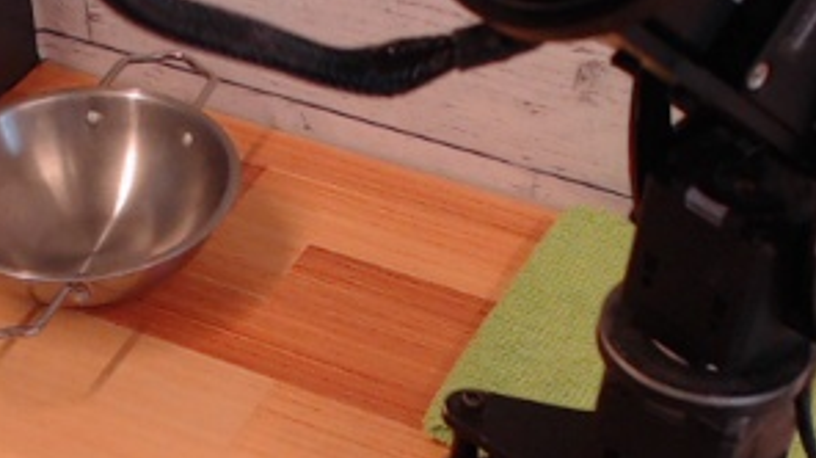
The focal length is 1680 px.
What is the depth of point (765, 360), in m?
0.304
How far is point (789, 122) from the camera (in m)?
0.254
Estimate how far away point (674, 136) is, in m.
0.305
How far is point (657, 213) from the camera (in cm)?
29.7
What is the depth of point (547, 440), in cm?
35.7
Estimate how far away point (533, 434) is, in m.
0.358
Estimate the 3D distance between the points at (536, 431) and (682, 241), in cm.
7.4
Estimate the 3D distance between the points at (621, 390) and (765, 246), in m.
0.049
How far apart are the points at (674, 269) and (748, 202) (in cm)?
1.9
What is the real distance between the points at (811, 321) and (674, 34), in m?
0.076
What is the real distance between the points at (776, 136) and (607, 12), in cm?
5.9
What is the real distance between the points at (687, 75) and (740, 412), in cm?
8.4
